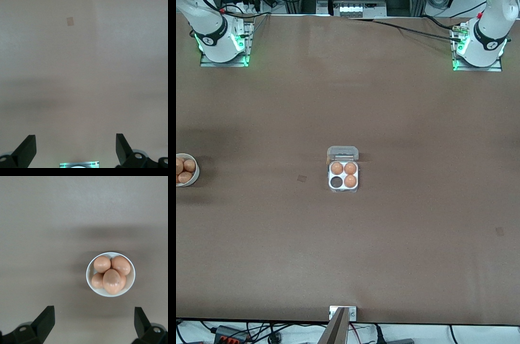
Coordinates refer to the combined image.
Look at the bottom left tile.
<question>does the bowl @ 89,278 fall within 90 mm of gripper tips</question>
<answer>no</answer>
